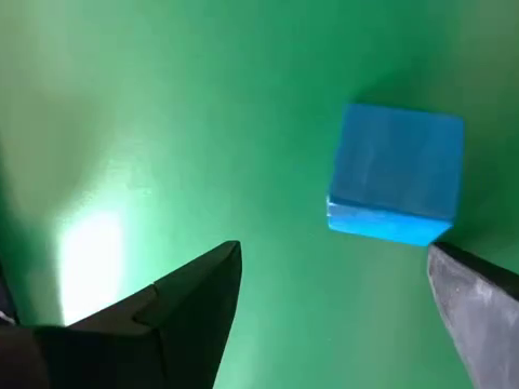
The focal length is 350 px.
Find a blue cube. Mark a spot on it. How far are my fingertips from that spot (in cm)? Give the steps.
Where the fingertips would meet: pixel (341, 258), depth ≈ 11.0 cm
Blue cube: pixel (396, 172), depth ≈ 7.5 cm
Forward = object depth − fingertip depth = 7.5 − 11.0 = -3.5 cm
Right of the fingertips ≈ 0.8 cm
Down from the fingertips ≈ -2.4 cm
Distance = √(forward² + right² + down²) = √((-3.5)² + 0.8² + (-2.4)²) = 4.3 cm
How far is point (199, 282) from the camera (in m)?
0.075
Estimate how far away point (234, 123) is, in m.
0.090
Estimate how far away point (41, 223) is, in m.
0.124
